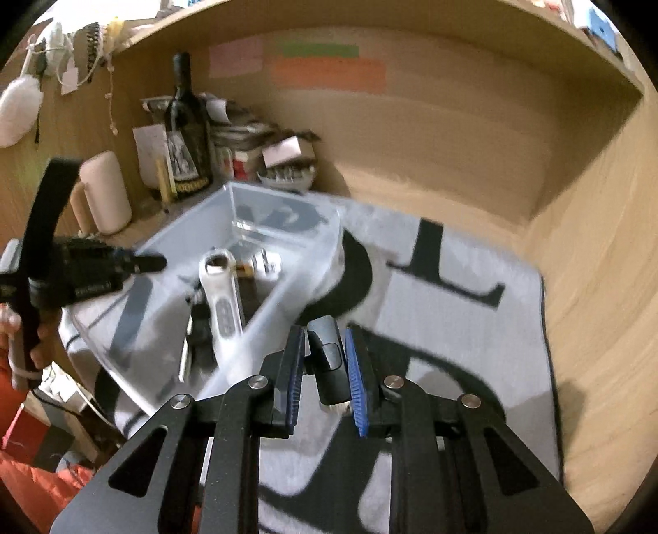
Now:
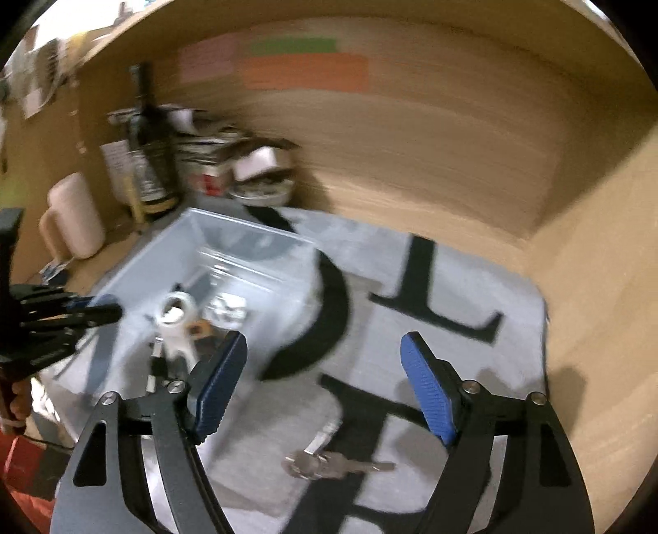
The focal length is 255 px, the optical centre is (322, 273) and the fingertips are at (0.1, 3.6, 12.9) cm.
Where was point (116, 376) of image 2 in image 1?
[147, 330]
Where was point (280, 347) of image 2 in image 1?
[311, 299]
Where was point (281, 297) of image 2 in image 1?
[311, 260]
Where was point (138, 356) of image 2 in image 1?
[173, 310]
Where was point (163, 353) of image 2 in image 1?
[205, 300]
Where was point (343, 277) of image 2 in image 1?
[363, 248]
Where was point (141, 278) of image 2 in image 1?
[175, 244]
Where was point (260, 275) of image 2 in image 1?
[291, 242]
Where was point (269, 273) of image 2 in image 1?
[298, 242]
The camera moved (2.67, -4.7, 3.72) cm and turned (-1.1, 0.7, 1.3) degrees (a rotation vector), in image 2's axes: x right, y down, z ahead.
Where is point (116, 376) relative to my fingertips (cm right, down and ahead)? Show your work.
In image 1: (147, 330)
Lens distortion: too large to triangulate
Depth by eye ≈ 18.5 cm
Right of the camera ≈ -21.7 cm
Down from the camera ≈ 10.9 cm
From the fingertips = (right, down, depth) − fingertips = (-21.7, 10.9, 18.5) − (0.1, 3.6, 12.9) = (-21.8, 7.3, 5.6) cm
Between the fingers? no
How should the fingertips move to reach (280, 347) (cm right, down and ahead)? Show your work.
In image 1: (311, 299)
Lens distortion: small
Without the rotation = (311, 299) rotated by (1.1, -0.7, -1.3) degrees = (308, 294)
Shift in y = 294 − 347 = -53 px
Pixels from centre = 294 − 273 = 21 px
Depth = (focal length × move down − pixels from centre × move ahead) / shift = (255 × (-4.7) − 21 × 3.72) / (-53) = (-1198.5 − 78.12) / (-53) = -1276.62 / (-53) = 24.1 cm
Right of the camera ≈ -4.1 cm
Down from the camera ≈ 7.3 cm
From the fingertips = (right, down, depth) − fingertips = (-4.1, 7.3, 24.1) − (0.1, 3.6, 12.9) = (-4.2, 3.7, 11.2) cm
Between the fingers? no
